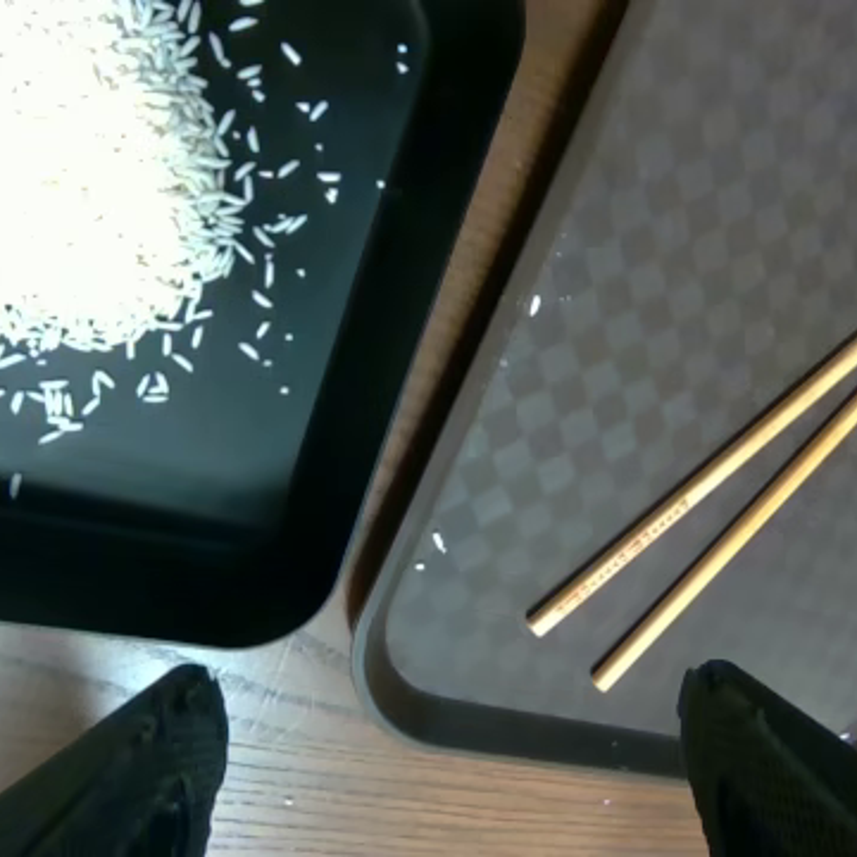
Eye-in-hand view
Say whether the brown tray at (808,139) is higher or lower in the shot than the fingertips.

In the shot, the brown tray at (808,139) appears higher than the fingertips.

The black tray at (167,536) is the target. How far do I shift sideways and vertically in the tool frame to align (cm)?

Shift 8.2 cm to the left and 5.8 cm down.

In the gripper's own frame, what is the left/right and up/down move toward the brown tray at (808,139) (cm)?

The in-plane displacement from the gripper axis to the brown tray at (808,139) amounts to 12.1 cm to the right and 4.6 cm up.

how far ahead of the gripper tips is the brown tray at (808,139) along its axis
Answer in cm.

Roughly 20.3 cm.

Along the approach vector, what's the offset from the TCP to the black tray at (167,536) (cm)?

Something like 12.2 cm.

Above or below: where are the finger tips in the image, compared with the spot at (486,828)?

In the image, the finger tips are above the spot at (486,828).

